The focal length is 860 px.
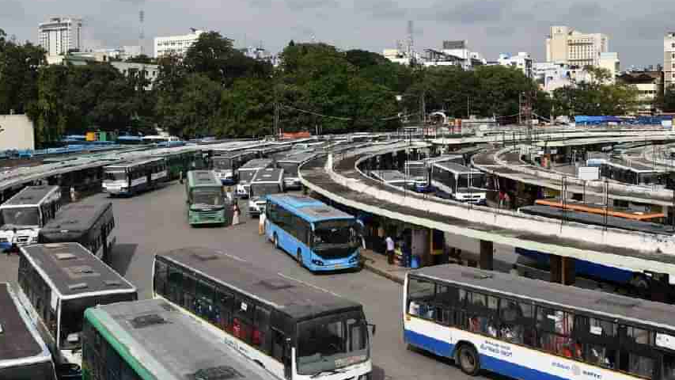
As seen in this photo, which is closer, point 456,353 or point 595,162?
point 456,353

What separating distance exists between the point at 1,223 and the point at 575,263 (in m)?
20.1

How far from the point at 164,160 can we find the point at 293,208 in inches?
1184

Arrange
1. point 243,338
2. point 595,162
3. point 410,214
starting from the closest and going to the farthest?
point 243,338 < point 410,214 < point 595,162

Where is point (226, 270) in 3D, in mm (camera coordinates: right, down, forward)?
(-2416, 1752, 18750)

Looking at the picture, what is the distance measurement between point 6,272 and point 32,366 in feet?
59.7

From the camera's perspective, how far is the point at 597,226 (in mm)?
20658

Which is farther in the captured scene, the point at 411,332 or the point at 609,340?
the point at 411,332

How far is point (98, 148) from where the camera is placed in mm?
68661

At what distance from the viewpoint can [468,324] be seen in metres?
17.1

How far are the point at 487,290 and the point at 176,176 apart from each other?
47363mm

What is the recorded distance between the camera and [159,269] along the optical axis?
21131 millimetres

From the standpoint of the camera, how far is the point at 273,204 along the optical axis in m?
32.9

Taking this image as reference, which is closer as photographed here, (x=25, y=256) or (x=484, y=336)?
(x=484, y=336)

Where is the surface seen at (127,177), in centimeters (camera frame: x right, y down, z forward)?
(-1217, -71, 5001)

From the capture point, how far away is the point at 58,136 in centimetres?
7618

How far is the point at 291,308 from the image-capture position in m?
15.2

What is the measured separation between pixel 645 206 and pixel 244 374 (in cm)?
2487

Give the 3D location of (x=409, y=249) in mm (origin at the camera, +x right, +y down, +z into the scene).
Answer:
(2380, 1980, 28570)

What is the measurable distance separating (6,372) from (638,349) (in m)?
9.67

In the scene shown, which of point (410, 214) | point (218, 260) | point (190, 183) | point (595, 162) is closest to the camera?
point (218, 260)

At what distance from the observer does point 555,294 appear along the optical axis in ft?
52.3

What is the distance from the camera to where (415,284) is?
18.4 m
